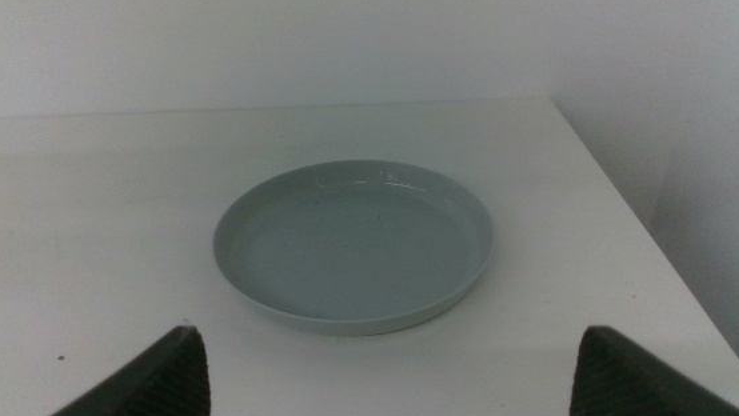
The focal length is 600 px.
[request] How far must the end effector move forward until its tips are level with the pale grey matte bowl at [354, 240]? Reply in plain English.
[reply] The remaining forward travel before the fingers are even with the pale grey matte bowl is 27.8 centimetres.
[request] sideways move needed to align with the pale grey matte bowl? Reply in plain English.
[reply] The TCP must translate sideways to align with the pale grey matte bowl, by 1.1 centimetres left.
